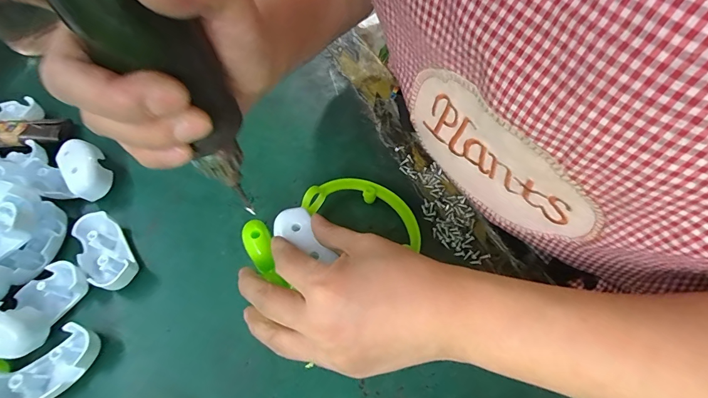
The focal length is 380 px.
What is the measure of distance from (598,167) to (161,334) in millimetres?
297

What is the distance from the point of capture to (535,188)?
0.20m

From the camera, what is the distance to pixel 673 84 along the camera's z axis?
0.12m

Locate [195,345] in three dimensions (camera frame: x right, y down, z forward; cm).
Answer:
(-11.7, 10.8, 27.8)

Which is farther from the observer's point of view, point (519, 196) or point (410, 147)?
point (410, 147)

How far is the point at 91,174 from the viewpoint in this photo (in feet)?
1.04

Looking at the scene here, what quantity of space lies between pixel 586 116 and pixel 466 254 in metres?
0.17

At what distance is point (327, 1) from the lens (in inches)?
9.96

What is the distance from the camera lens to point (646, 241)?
0.552 ft

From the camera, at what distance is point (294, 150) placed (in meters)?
0.36

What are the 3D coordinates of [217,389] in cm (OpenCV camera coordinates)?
(-9.5, 13.3, 26.3)

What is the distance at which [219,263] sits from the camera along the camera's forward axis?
30.6 cm

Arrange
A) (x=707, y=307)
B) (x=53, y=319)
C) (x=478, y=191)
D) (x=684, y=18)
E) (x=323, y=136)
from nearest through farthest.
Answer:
1. (x=684, y=18)
2. (x=707, y=307)
3. (x=478, y=191)
4. (x=53, y=319)
5. (x=323, y=136)

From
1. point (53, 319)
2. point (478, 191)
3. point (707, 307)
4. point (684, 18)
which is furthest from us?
point (53, 319)

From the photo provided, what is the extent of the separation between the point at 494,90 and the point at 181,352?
27.1cm

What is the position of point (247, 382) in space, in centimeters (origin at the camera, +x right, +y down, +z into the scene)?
(-7.5, 12.9, 26.3)

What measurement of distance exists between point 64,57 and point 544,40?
6.97 inches

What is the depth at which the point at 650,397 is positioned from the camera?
0.17m

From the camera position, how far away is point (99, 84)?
131 mm

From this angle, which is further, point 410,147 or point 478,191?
point 410,147

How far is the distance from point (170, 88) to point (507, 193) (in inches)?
7.34

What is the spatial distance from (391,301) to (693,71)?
0.15m

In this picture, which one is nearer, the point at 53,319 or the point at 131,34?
the point at 131,34
